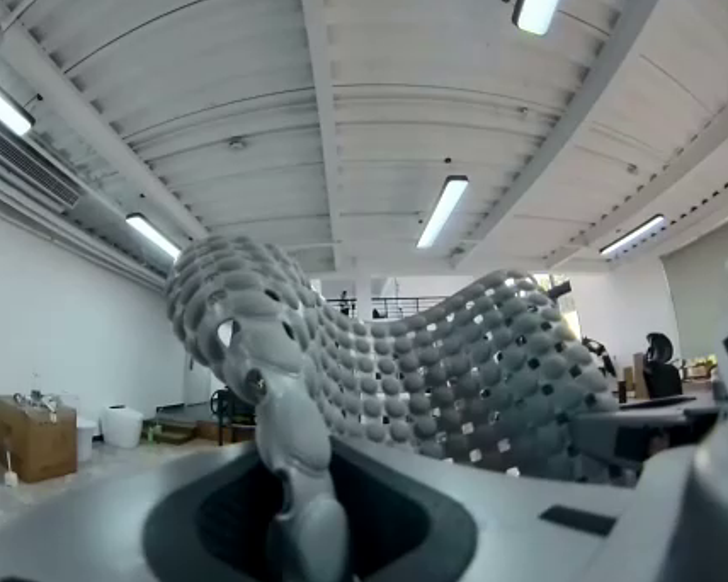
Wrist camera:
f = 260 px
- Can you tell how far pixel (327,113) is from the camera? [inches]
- approx. 60.9 in
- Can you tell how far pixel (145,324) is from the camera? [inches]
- approx. 125.7 in
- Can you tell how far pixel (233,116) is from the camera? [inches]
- approx. 60.1 in
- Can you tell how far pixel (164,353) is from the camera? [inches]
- approx. 142.1 in
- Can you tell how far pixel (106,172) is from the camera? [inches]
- approx. 60.5 in
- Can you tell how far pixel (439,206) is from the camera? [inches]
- approx. 96.2 in
